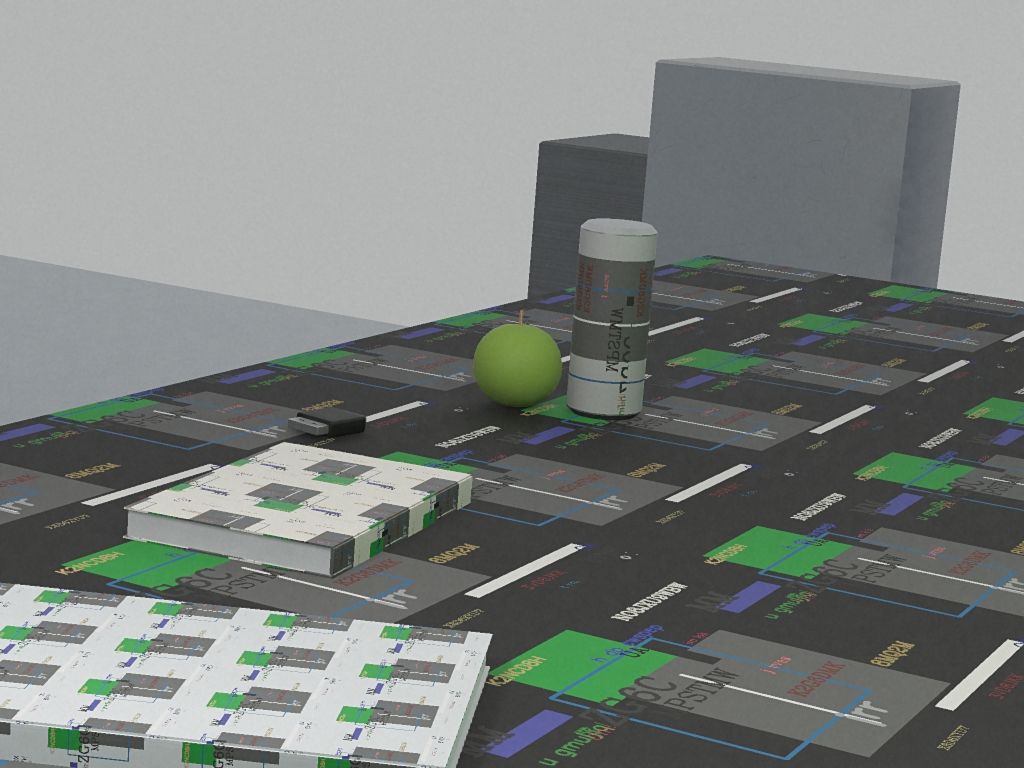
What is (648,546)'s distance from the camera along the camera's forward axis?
1.19 meters

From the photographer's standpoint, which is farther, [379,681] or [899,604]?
[899,604]

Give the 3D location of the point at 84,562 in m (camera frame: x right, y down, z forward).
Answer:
(-0.215, 0.090, 1.080)

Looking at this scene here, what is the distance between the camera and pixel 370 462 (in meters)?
1.25

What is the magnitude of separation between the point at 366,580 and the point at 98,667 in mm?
222

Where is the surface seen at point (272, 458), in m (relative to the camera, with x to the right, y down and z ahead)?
(-0.139, 0.043, 1.246)

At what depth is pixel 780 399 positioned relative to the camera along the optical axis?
1.60 m

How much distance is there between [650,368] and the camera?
5.506 ft

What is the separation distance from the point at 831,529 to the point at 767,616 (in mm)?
184

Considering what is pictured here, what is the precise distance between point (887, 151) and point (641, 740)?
174.9cm

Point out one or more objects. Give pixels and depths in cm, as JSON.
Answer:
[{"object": "can", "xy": [611, 318], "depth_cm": 146.8}]

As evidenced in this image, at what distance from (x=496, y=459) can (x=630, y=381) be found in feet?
0.54

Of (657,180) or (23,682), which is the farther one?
(657,180)

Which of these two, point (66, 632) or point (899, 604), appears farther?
point (899, 604)

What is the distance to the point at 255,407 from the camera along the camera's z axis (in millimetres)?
1445

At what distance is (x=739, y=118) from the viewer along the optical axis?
8.634ft

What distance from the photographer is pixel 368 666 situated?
91.3cm

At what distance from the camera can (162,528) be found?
1.12 metres
